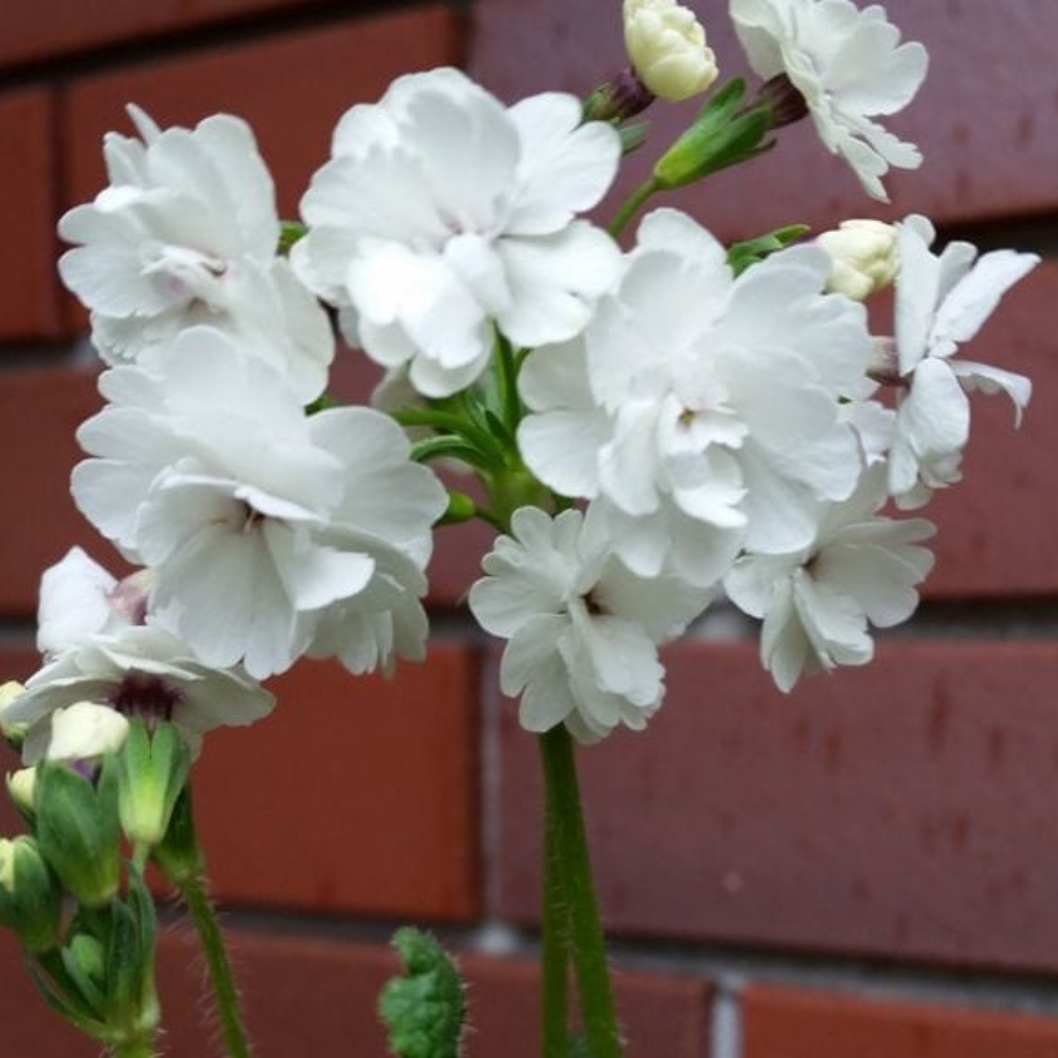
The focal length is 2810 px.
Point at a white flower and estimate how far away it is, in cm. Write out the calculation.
Location: (703, 400)
Opposite edges: (602, 500), (827, 269)
Span in the image = sqrt((827 - 602)^2 + (500 - 269)^2) = 322 px
Actual span ≈ 2.9 cm
Depth = focal length * actual span / span in the image = 2810 * 2.9 / 322 = 25.3 cm
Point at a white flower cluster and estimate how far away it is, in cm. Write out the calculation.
Location: (511, 382)
Opposite edges: (81, 487), (1027, 269)
Span in the image = sqrt((1027 - 81)^2 + (487 - 269)^2) = 971 px
Actual span ≈ 8.8 cm
Depth = focal length * actual span / span in the image = 2810 * 8.8 / 971 = 25.5 cm
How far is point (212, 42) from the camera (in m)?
0.483
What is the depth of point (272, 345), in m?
0.253
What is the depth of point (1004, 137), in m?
0.402
